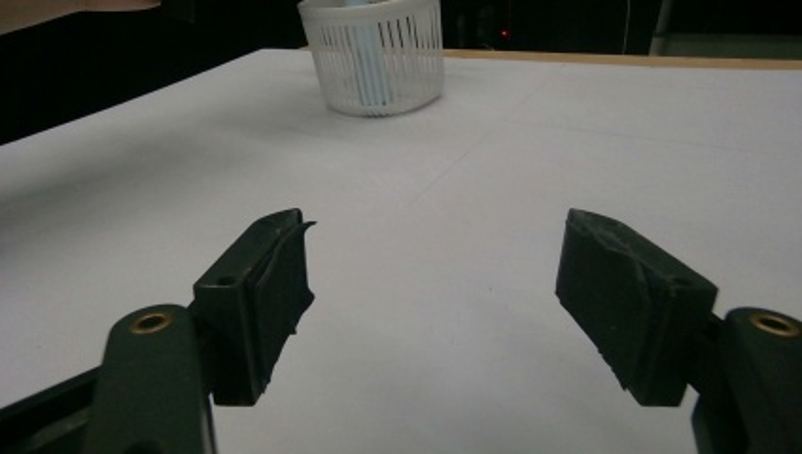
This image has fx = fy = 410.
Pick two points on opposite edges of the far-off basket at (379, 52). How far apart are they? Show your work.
Physical size ~ 11.9 cm
Edge pixels: (313, 58), (443, 58)
Apparent size = 443 - 313 = 130 px
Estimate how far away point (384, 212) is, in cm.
25.2
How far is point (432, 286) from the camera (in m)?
0.198
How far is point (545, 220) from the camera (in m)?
0.225
